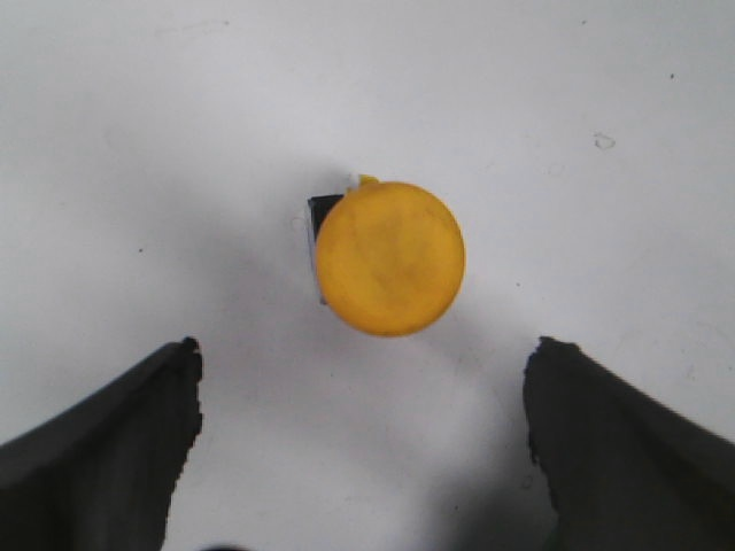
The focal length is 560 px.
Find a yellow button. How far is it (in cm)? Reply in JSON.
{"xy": [388, 241], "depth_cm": 13.9}
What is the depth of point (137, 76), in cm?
19.6
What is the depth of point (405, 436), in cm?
22.3
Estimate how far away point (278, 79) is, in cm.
20.6
